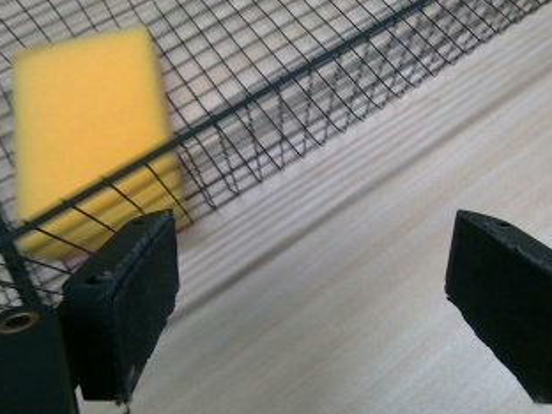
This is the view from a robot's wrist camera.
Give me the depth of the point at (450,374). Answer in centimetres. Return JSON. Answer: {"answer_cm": 17.2}
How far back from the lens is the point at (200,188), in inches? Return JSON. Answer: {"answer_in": 7.9}
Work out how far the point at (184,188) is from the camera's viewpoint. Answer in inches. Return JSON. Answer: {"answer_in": 8.1}
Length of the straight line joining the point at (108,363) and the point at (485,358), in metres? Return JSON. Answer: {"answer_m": 0.170}
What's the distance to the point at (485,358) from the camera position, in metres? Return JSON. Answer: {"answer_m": 0.173}
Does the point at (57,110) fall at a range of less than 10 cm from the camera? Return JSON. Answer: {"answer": false}
